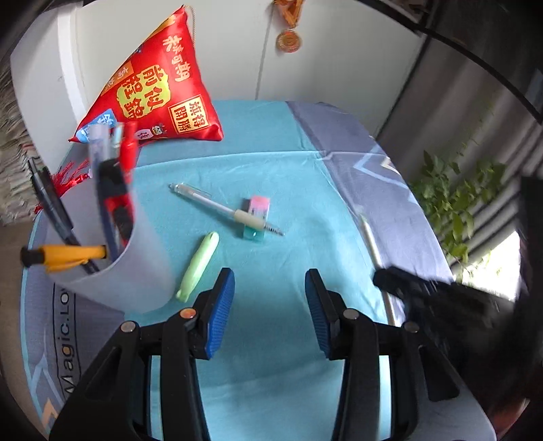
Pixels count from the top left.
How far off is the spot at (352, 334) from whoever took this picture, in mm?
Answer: The spot at (352, 334) sits about 67 mm away.
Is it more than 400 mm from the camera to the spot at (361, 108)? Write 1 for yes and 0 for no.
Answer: 1
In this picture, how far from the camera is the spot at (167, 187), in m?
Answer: The spot at (167, 187) sits about 0.212 m away.
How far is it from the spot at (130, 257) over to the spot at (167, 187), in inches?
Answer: Around 5.9 in, point to point.
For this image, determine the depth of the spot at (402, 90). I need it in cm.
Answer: 57.3 cm or so.
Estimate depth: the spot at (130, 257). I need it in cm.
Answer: Approximately 8.3 cm.
